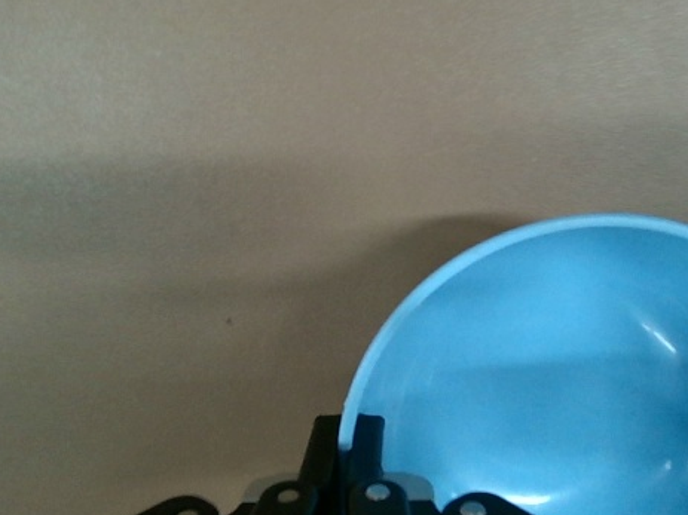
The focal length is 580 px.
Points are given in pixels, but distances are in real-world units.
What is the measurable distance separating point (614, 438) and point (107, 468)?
0.17 metres

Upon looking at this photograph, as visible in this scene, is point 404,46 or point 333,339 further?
point 333,339

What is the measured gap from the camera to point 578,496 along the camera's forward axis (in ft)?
0.58

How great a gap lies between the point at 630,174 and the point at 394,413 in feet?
0.35

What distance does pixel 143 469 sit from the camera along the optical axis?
21.5 cm

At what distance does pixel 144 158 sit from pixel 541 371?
0.471 ft

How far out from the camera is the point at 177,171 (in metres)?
0.19

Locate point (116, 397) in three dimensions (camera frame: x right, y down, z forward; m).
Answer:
(-0.079, 0.049, 0.209)

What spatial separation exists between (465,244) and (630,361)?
62 mm

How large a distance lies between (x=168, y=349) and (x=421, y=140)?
0.365ft

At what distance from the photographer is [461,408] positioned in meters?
0.18

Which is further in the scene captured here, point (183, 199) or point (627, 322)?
point (183, 199)

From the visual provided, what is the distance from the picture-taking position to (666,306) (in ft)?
0.53

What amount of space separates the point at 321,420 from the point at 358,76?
0.10 m

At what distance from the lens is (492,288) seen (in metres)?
0.17

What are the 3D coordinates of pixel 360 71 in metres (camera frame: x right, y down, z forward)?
(0.005, -0.058, 0.177)

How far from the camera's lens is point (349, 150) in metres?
0.18

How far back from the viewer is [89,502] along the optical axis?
0.22 meters

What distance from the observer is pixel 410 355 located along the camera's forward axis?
0.560ft

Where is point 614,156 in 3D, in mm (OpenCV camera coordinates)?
(86, -32, 176)

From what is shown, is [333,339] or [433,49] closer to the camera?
[433,49]
